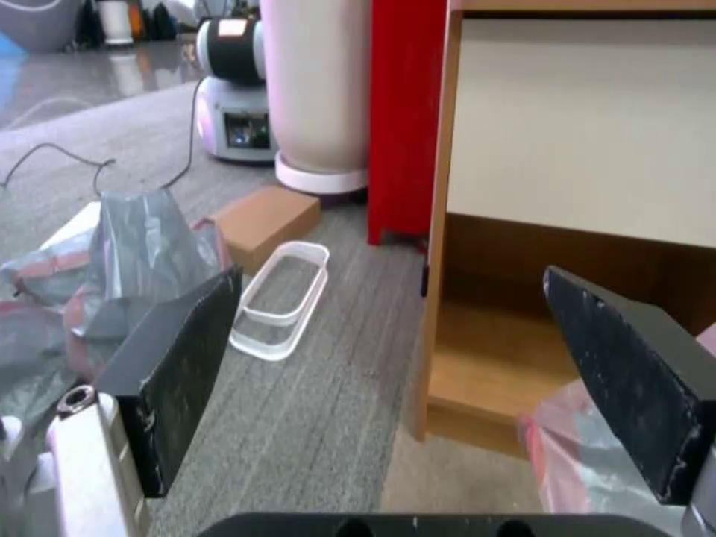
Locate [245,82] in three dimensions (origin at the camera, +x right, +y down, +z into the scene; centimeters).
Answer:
(-39.6, -48.3, 125.9)

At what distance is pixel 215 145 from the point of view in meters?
1.38

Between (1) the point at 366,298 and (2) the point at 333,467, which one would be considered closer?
(2) the point at 333,467

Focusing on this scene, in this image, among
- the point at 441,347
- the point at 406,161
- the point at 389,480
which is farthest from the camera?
the point at 406,161

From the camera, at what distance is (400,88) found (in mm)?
796

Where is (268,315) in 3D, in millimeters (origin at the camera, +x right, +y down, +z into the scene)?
(-178, 70, 718)

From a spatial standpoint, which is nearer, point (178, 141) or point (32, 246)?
point (32, 246)

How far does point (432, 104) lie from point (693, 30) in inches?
21.08

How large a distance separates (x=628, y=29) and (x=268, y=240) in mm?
728

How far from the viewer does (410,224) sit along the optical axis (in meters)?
0.92

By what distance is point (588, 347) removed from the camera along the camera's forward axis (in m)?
0.10

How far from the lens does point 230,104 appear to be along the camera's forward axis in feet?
4.27

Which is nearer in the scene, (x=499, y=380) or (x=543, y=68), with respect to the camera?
(x=543, y=68)

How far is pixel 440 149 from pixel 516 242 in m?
0.39

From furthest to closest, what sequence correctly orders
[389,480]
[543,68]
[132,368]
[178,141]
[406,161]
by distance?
[178,141] > [406,161] > [389,480] > [543,68] > [132,368]

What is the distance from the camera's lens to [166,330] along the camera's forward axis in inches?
3.58

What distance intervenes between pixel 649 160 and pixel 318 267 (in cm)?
65.2

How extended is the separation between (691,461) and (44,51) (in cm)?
511.9

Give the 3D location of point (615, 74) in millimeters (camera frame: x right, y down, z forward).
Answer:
(222, -126, 313)

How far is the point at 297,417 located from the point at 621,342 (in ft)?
1.73

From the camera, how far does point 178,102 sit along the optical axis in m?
2.26

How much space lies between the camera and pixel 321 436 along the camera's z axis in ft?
1.77

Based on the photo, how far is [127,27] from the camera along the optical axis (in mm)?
4577
